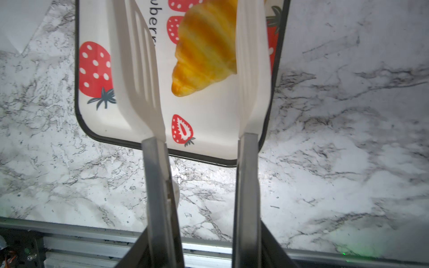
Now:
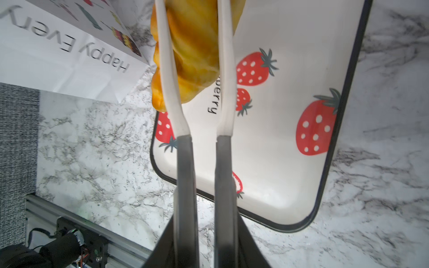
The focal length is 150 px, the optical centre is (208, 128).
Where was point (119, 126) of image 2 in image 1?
[27, 86]
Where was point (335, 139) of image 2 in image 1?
[278, 60]
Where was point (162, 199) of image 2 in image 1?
[103, 167]
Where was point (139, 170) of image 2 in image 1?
[68, 140]
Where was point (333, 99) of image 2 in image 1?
[275, 18]
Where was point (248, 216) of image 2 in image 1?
[203, 160]
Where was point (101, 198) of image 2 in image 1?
[21, 186]
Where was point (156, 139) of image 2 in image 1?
[82, 93]
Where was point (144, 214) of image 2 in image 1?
[83, 190]
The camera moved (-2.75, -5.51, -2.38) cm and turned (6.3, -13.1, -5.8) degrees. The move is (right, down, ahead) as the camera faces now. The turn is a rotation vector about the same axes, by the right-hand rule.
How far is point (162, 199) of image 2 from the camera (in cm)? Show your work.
Same point in image 1: (103, 167)
Lens distortion: small, but non-square pixels can throw off triangulation
Estimated depth ≈ 28.9 cm
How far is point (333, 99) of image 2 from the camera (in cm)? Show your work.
Same point in image 1: (275, 18)
Lens distortion: small, but non-square pixels can throw off triangulation
Estimated depth ≈ 18.0 cm
